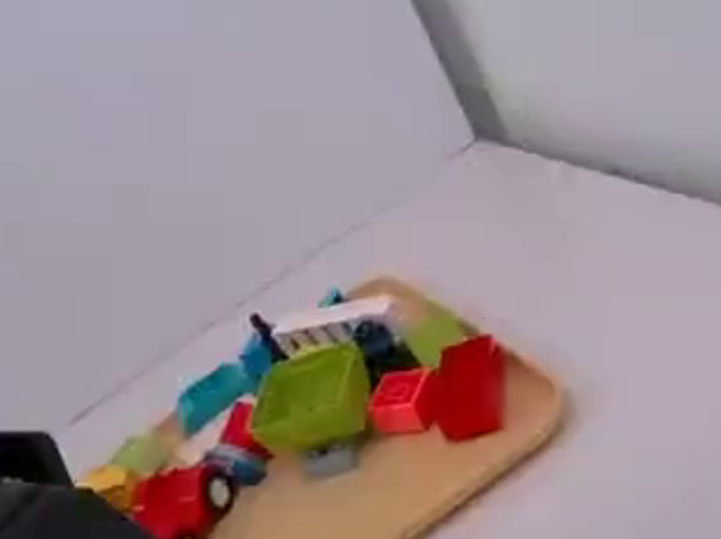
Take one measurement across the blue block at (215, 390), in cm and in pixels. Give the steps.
Physical size ≈ 5.6 cm
Endpoints: (179, 419), (241, 370)
Size in pixels = √((241 − 179)² + (419 − 370)²) = 79 px
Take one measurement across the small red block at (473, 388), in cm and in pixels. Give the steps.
Physical size ≈ 3.6 cm
Endpoints: (437, 388), (502, 388)
Size in pixels = 502 − 437 = 65 px
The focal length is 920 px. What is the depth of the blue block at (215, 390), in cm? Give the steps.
Distance from the camera = focal length × physical size / size in pixels = 920 × 5.6 / 79 = 65.2 cm
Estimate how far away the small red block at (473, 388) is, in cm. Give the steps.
Distance from the camera = focal length × physical size / size in pixels = 920 × 3.6 / 65 = 51.0 cm
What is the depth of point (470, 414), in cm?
49.5
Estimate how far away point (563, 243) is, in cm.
62.6
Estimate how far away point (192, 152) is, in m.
0.758
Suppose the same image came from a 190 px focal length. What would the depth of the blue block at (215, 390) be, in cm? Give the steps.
Distance from the camera = focal length × physical size / size in pixels = 190 × 5.6 / 79 = 13.5 cm
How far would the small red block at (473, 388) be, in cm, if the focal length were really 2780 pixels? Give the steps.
Distance from the camera = focal length × physical size / size in pixels = 2780 × 3.6 / 65 = 154.0 cm
